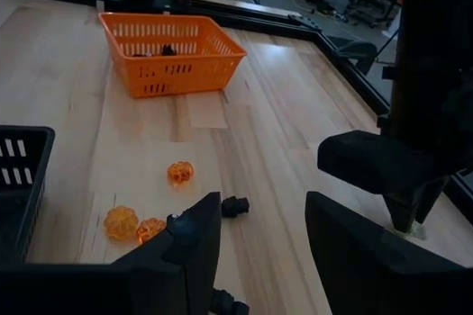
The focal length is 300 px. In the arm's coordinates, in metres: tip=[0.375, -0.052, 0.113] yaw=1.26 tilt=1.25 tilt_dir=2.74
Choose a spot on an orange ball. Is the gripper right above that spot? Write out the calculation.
Orange ball: at (120, 223)
Spot straight below the gripper: below the image
Gap right in the image ≈ -0.067 m
Gap up in the image ≈ 0.056 m
Image right, in the arm's axes = (cos(yaw), sin(yaw)) = (cos(1.26), sin(1.26)) = (0.306, 0.952)
Image up, in the arm's axes = (-sin(yaw), cos(yaw)) = (-0.952, 0.306)
Move = gap right * image right + gap up * image up = -0.067 * (0.306, 0.952) + 0.056 * (-0.952, 0.306) = (-0.074, -0.047) m
Target = tip + move = (0.375, -0.052) + (-0.074, -0.047) = (0.301, -0.099) m
Distance to move = sqrt((-0.074)^2 + (-0.047)^2) = 0.088 m
Lined up (within 0.02 m)? 0.088 >= 0.02, so no
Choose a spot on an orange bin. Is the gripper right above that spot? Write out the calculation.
Orange bin: at (198, 70)
Spot straight below the gripper: below the image
Gap right in the image ≈ -0.036 m
Gap up in the image ≈ 0.257 m
Image right, in the arm's axes = (cos(yaw), sin(yaw)) = (cos(1.26), sin(1.26)) = (0.306, 0.952)
Image up, in the arm's axes = (-sin(yaw), cos(yaw)) = (-0.952, 0.306)
Move = gap right * image right + gap up * image up = -0.036 * (0.306, 0.952) + 0.257 * (-0.952, 0.306) = (-0.256, 0.044) m
Target = tip + move = (0.375, -0.052) + (-0.256, 0.044) = (0.119, -0.008) m
Distance to move = sqrt((-0.256)^2 + 0.044^2) = 0.260 m
Lined up (within 0.02 m)? 0.260 >= 0.02, so no
